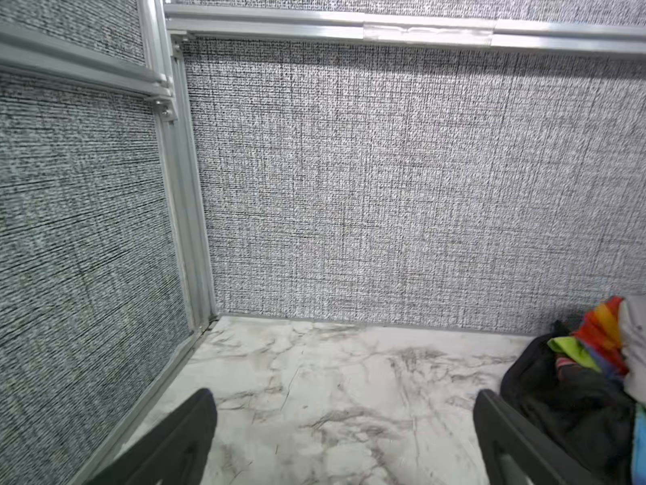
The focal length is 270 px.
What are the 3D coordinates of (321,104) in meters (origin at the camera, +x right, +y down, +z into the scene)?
(0.000, -0.224, 0.478)

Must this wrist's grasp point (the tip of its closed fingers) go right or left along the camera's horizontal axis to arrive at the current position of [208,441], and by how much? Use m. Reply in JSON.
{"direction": "left", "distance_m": 0.044}

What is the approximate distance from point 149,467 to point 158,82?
0.502 metres

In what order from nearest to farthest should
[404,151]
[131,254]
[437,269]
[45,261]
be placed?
[45,261] < [131,254] < [404,151] < [437,269]

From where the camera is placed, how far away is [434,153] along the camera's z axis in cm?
47.9

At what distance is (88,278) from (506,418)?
0.457 metres

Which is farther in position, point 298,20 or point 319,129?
point 319,129

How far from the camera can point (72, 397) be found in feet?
1.155

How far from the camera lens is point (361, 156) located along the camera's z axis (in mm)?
498

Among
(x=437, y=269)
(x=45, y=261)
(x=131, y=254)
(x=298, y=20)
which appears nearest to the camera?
(x=45, y=261)

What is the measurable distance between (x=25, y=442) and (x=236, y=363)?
0.223 meters

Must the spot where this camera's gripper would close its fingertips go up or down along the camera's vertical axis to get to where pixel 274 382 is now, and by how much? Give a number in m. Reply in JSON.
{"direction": "down", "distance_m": 0.145}

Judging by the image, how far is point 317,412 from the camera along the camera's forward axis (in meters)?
0.365

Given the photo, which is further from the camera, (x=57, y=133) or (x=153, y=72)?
(x=153, y=72)

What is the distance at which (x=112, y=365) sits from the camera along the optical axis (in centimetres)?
40.7

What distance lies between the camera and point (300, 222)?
0.550m

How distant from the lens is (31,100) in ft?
0.985

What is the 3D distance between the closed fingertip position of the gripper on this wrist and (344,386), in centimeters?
34.6

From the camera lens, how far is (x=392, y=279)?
21.91 inches

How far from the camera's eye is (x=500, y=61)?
419mm

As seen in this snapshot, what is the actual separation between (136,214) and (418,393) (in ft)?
1.633

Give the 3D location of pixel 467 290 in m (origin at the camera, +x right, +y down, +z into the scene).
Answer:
(0.302, 0.094, 0.540)

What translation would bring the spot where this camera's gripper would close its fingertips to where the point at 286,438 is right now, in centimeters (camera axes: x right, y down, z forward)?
(-5.1, 17.4, 24.2)

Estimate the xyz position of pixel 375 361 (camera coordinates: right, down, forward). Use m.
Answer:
(0.090, 0.188, 0.449)

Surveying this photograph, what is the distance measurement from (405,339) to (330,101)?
1.387ft

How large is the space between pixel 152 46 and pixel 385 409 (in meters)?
0.605

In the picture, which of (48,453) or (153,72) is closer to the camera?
(48,453)
